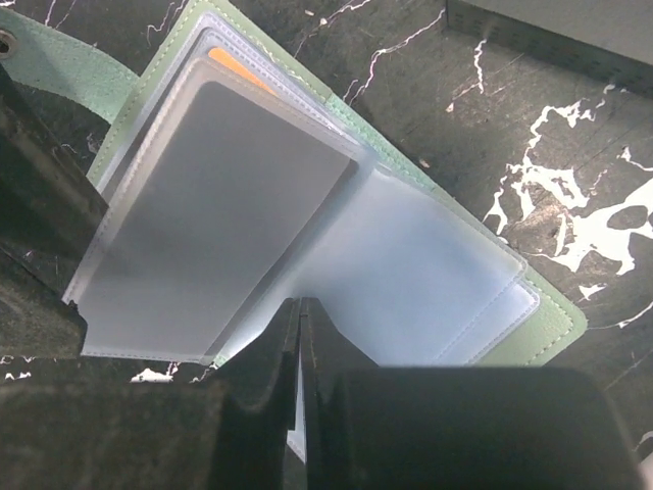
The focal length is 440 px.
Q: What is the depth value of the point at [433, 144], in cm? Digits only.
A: 13.6
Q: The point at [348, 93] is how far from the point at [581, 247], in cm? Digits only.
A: 8.3
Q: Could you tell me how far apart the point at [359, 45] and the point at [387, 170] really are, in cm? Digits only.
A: 4.0
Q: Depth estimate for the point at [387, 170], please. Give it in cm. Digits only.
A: 13.5
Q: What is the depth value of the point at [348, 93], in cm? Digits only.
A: 14.0
